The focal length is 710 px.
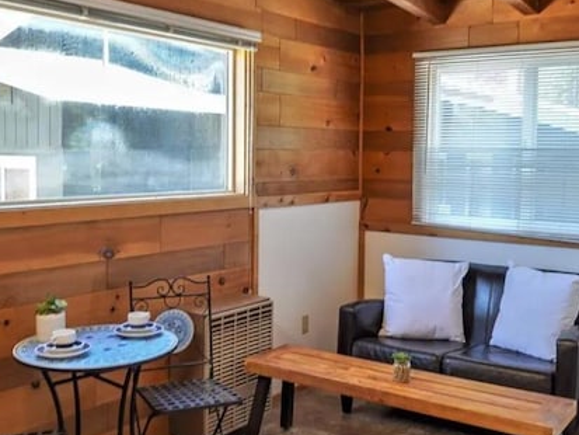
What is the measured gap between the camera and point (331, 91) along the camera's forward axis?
15.0 feet

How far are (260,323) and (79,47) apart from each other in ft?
5.35

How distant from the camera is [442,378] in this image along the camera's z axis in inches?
129

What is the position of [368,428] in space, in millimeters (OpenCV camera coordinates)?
(417, 1116, 3803)

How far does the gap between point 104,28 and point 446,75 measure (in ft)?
7.27

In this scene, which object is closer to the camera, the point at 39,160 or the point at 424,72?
the point at 39,160

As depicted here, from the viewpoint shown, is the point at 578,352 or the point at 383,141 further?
the point at 383,141

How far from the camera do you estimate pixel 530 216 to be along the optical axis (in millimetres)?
4217

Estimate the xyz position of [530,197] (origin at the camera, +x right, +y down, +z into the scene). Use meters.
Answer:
(1.44, -0.12, 4.21)

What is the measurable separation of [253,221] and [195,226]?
0.43 m

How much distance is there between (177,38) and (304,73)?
1.06 metres

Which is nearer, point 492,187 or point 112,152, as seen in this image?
point 112,152

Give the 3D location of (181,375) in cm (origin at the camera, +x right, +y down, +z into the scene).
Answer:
(-52, 76, 350)

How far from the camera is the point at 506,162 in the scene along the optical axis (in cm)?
428

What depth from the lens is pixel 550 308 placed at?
12.2ft

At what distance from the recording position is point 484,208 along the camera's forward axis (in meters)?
4.39

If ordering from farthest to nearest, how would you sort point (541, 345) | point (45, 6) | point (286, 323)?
point (286, 323), point (541, 345), point (45, 6)

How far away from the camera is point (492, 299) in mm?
4078

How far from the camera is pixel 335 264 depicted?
4685 millimetres

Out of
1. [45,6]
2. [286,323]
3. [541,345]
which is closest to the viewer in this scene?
[45,6]

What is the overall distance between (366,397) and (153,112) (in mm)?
1697

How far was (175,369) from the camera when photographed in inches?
139
